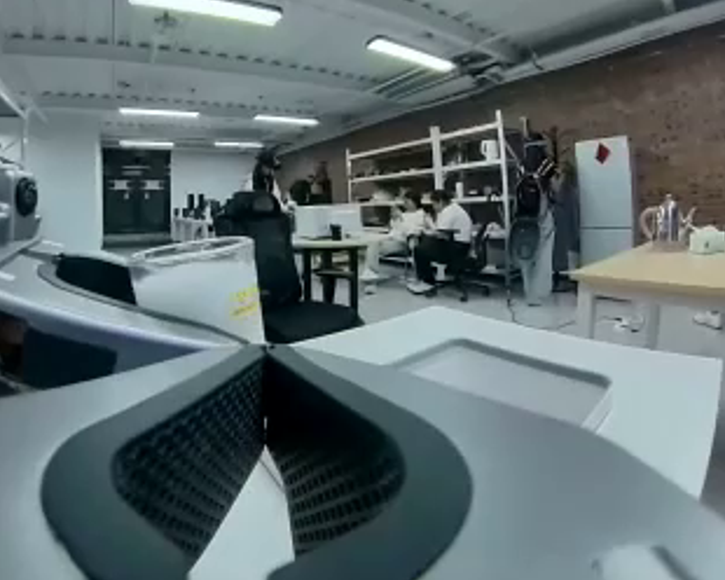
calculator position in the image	Calculator not visible.
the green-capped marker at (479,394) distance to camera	Green-capped marker not found.
